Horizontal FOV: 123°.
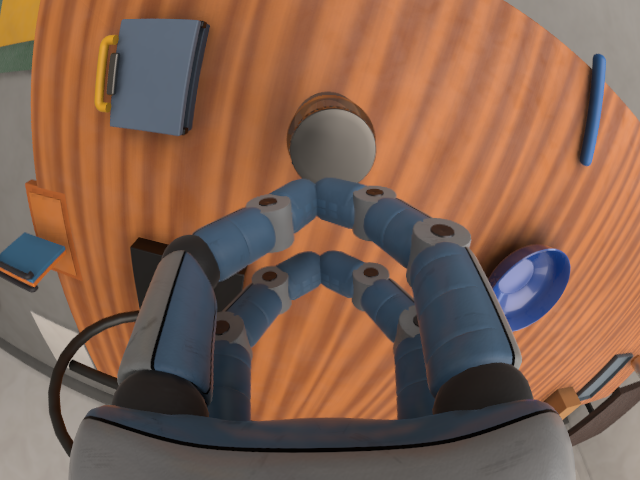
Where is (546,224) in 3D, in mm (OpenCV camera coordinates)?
(373, -26, 393)

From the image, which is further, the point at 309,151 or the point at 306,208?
the point at 309,151

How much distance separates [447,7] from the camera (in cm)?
24.5

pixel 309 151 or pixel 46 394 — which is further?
pixel 46 394

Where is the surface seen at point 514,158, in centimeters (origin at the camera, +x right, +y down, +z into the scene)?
(26.7, -11.2, 33.9)

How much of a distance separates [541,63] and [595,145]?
0.587 feet

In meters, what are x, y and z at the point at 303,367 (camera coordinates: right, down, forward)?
(-0.033, 0.255, 0.560)

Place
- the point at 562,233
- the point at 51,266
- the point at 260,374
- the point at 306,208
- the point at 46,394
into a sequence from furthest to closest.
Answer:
the point at 46,394, the point at 260,374, the point at 562,233, the point at 51,266, the point at 306,208

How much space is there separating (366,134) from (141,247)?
35.3cm

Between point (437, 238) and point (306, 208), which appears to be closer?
point (437, 238)

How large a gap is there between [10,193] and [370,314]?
2.217m

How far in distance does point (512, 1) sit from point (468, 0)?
1.037 m

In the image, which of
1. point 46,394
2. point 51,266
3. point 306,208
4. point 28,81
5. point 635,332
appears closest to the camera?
point 306,208

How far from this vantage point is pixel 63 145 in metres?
0.315

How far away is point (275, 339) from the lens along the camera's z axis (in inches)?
20.21

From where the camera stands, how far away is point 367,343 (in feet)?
1.712

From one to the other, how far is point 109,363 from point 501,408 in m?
0.857

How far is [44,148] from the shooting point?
1.026ft

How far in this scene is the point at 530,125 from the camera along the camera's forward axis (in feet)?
1.028

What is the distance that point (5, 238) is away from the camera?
1289 mm

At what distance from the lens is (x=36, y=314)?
1.659 metres

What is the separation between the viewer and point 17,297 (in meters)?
1.596
